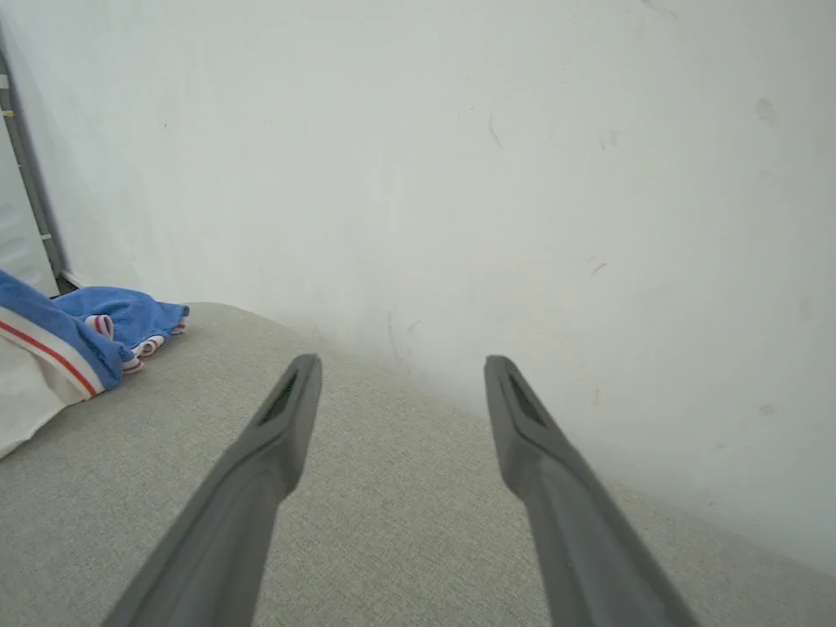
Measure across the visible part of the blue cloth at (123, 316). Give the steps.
Actual size ≈ 12.1 cm
Edge pixels: (59, 297), (172, 331)
Apparent size = √((172 − 59)² + (331 − 297)²) = 118 px
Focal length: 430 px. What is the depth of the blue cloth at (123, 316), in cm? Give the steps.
Depth = focal length × actual size / apparent size = 430 × 12.1 / 118 = 44.1 cm
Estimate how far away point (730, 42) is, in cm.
26.3
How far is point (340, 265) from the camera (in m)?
0.581
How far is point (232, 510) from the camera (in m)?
0.072
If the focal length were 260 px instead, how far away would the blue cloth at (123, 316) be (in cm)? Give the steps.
Depth = focal length × actual size / apparent size = 260 × 12.1 / 118 = 26.7 cm
